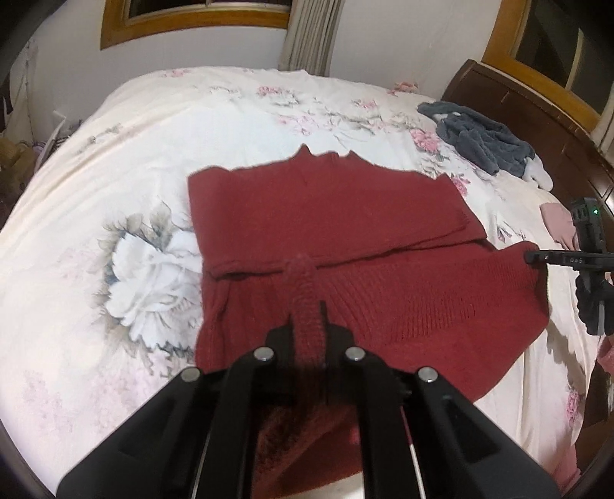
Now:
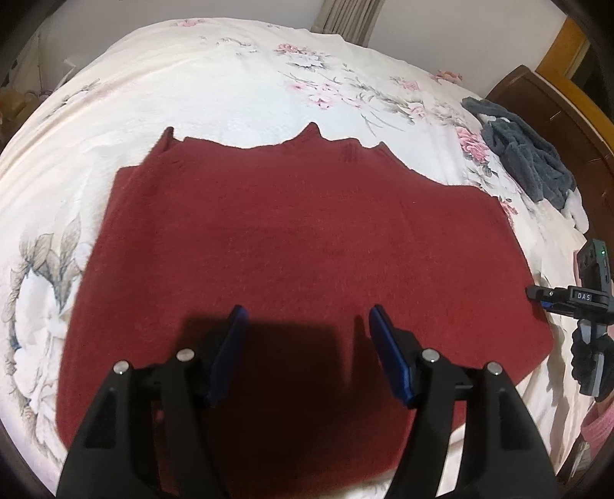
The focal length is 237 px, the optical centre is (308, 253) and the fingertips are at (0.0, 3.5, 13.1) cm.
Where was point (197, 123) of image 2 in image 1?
[221, 152]
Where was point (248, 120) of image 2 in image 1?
[257, 147]
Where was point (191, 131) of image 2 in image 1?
[219, 158]
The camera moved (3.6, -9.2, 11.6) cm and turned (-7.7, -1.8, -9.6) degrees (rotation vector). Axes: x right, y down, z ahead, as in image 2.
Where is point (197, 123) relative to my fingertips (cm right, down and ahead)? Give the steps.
Match in image 1: (221, 152)
Lens distortion: too large to triangulate
Depth by eye ≈ 24.3 cm
Right of the camera ≈ -14.1 cm
Down from the camera ≈ -16.4 cm
Offset = (right, down, depth) − fingertips = (-14.1, -16.4, 24.3) − (0.0, 3.5, 13.1) = (-14.1, -19.9, 11.2) cm
If I closed now, would that point be between the fingertips? no
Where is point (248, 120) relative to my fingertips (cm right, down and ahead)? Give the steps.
Match in image 1: (257, 147)
Lens distortion: too large to triangulate
Depth by eye ≈ 27.2 cm
Right of the camera ≈ -8.0 cm
Down from the camera ≈ -17.6 cm
Offset = (right, down, depth) − fingertips = (-8.0, -17.6, 27.2) − (0.0, 3.5, 13.1) = (-8.0, -21.1, 14.1) cm
If I closed now, would that point be between the fingertips? no
